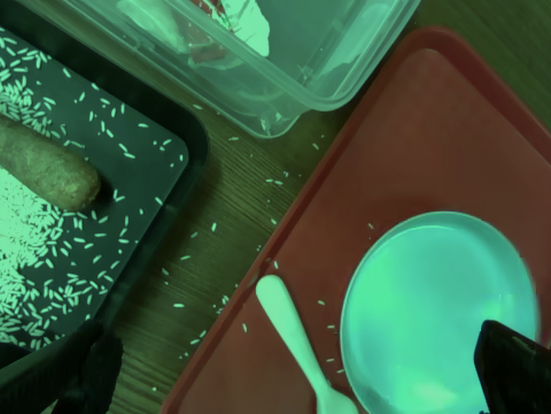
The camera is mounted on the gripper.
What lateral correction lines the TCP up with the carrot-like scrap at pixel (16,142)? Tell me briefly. 16.2 cm to the left.
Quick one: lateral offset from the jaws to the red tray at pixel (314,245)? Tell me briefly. Probably 1.3 cm to the right.
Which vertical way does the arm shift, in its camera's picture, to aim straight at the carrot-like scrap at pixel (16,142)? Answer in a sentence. Head up to aim at the carrot-like scrap at pixel (16,142).
